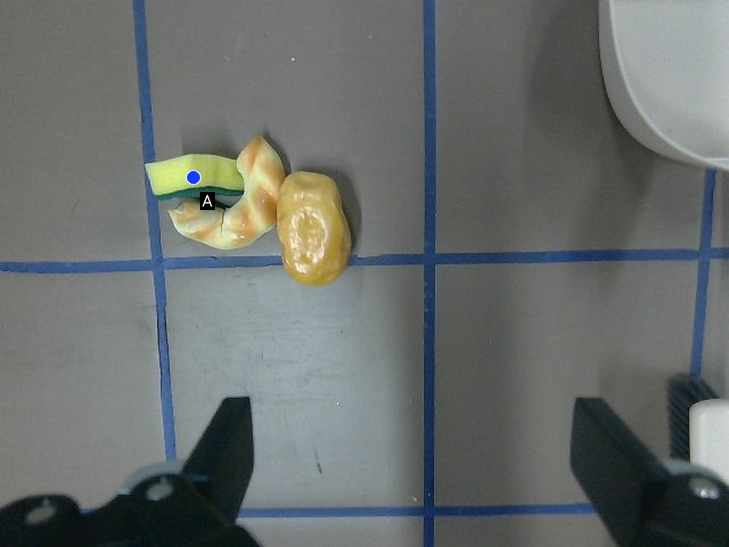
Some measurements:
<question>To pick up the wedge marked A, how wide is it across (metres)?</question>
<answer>0.033</answer>
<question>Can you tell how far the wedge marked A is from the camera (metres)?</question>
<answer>0.401</answer>
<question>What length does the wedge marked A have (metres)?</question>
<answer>0.072</answer>
